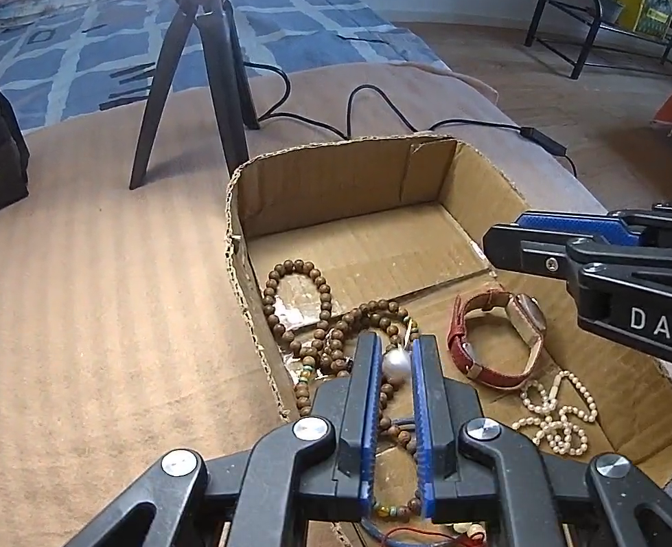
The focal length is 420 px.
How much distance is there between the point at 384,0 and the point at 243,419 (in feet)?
5.619

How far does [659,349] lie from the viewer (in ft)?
0.261

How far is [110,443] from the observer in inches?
7.67

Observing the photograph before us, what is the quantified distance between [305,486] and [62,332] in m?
0.235

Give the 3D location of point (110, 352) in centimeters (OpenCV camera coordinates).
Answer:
(-13.9, 5.0, 22.9)

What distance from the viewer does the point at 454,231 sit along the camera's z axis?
30.2cm

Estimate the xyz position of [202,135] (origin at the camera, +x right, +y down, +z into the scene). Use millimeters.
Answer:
(-128, -125, 368)

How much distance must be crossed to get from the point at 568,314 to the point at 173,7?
2.702 feet

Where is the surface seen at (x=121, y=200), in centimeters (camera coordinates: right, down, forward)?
(-17.6, -5.5, 30.9)

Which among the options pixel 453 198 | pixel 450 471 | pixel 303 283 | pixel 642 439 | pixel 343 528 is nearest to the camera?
pixel 450 471

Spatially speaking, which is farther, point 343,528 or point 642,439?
point 642,439

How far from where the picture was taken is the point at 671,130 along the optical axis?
109.7cm

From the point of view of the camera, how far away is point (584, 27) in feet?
5.518

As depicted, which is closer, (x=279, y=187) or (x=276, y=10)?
(x=279, y=187)

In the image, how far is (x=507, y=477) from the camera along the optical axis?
0.065 metres

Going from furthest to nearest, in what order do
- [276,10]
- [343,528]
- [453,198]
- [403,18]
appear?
1. [403,18]
2. [276,10]
3. [453,198]
4. [343,528]

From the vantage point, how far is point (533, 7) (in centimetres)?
161.9

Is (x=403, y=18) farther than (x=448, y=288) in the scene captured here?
Yes

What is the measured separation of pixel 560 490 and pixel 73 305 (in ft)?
0.933

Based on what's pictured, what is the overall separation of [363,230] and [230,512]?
0.793 feet

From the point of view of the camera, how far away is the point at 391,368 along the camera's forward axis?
227 mm

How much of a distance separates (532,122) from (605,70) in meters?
0.943

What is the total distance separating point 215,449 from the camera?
0.201m
